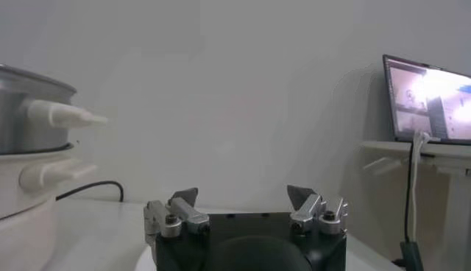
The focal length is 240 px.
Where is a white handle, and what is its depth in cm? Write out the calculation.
Pixel: (57, 115)
Endpoints: (65, 127), (69, 105)
Size in pixels = √((69 - 65)² + (127 - 105)²) = 22 px
Physical size ≈ 2.2 cm
Depth = focal length · physical size / size in pixels = 240 · 2.2 / 22 = 24.0 cm
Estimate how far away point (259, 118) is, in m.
0.653
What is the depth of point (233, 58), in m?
0.626
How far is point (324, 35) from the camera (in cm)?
68.4
